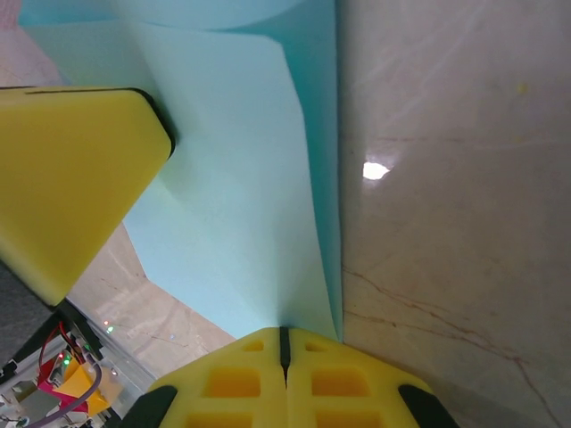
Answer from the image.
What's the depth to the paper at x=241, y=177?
The distance between the lens and the paper at x=241, y=177 is 7.1 cm.
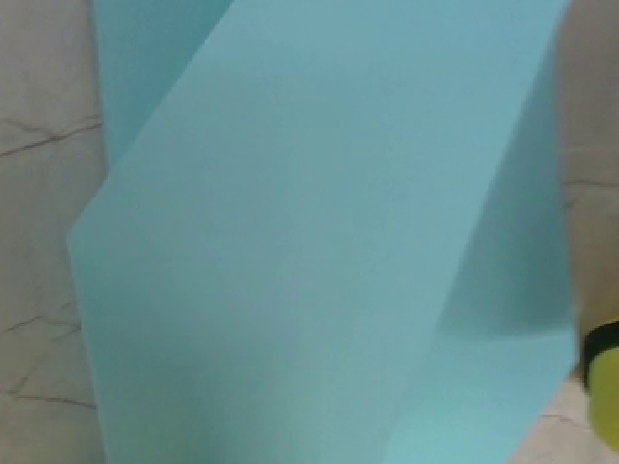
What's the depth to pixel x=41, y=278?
The distance between the lens and pixel x=41, y=278 is 9.7 cm.
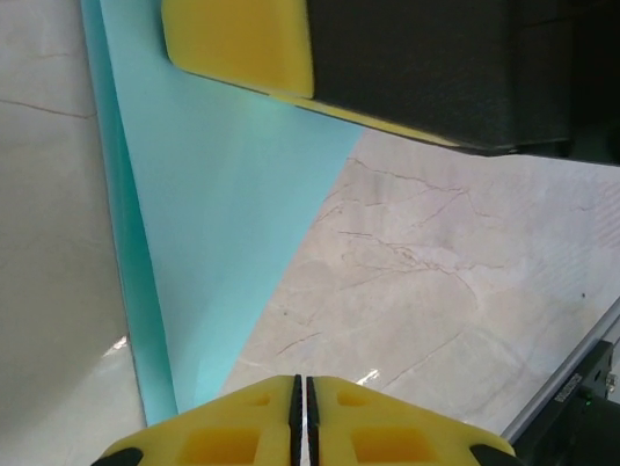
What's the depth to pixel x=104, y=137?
The distance between the lens and pixel x=104, y=137 is 9.5 cm.
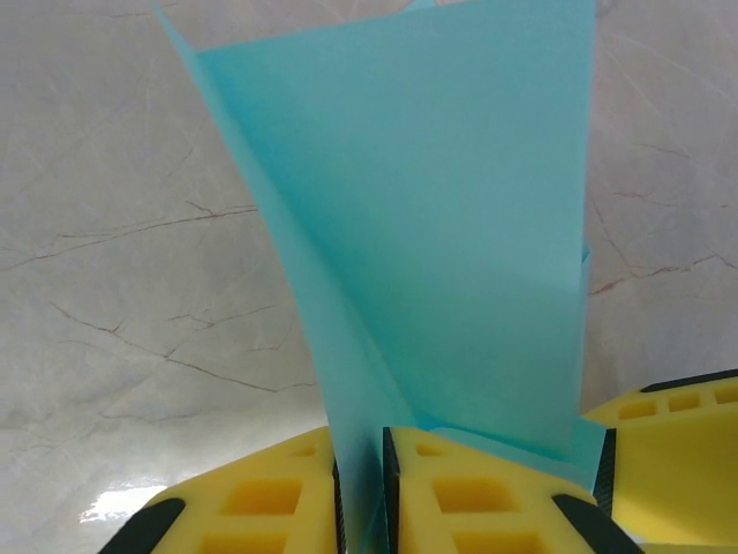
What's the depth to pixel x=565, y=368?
The distance between the lens and pixel x=565, y=368 is 13.1 cm.
